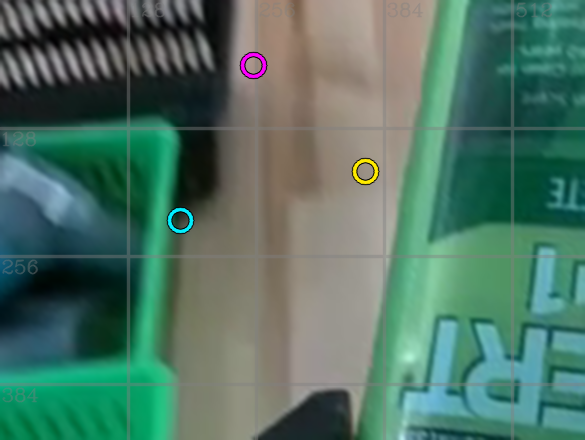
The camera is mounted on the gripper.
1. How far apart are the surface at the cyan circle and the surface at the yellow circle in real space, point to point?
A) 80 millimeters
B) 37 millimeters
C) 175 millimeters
A
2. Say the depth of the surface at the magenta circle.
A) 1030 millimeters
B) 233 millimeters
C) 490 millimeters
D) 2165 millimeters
C
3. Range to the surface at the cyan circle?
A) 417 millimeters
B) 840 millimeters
A
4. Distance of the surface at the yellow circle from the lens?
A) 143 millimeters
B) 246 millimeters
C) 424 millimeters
C
